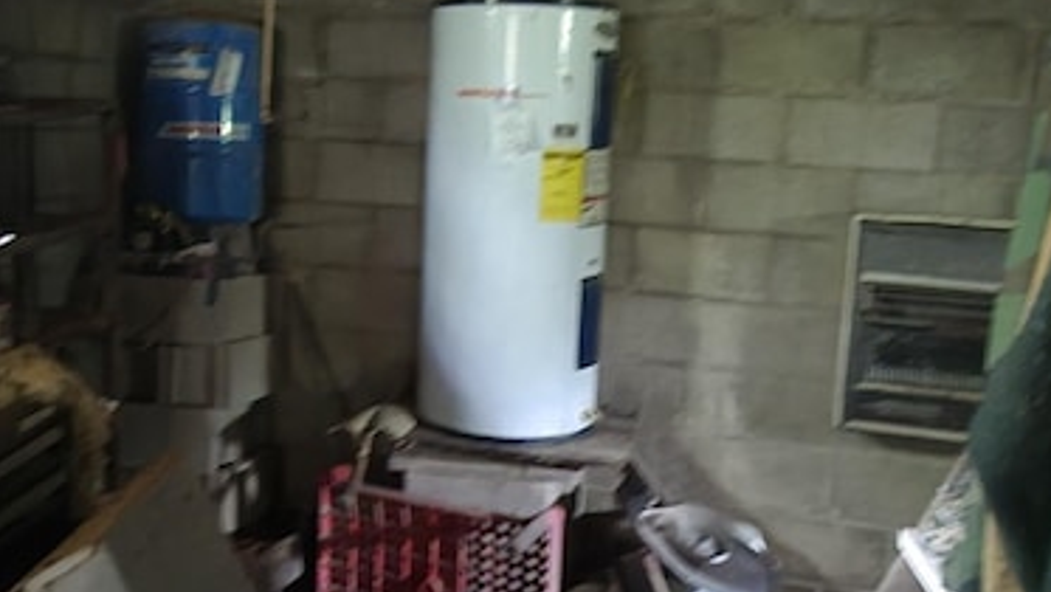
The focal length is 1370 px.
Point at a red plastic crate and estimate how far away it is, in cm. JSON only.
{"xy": [440, 590], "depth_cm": 354.2}
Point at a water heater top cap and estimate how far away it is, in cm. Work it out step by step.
Location: (525, 1)
Edges: (438, 1), (618, 9)
Apparent size = √((618 - 438)² + (9 - 1)²) = 180 px
Real size ≈ 44.9 cm
Distance = focal length × real size / apparent size = 1370 × 44.9 / 180 = 341.7 cm
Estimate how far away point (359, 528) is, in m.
3.601
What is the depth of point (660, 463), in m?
3.980
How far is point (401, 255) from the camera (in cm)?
409.9
